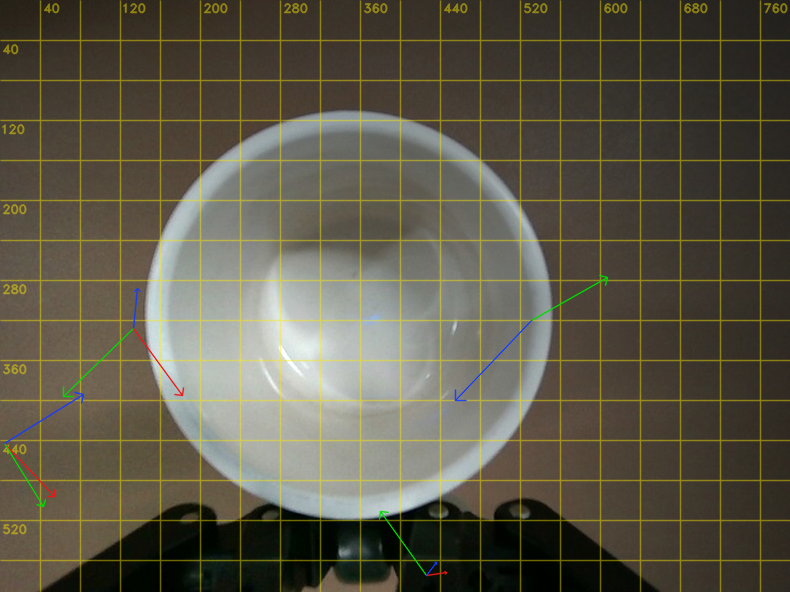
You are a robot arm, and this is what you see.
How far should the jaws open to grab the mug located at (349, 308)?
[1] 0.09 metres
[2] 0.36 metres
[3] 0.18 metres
1
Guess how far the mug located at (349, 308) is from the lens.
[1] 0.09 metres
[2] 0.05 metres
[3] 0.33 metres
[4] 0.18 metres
4
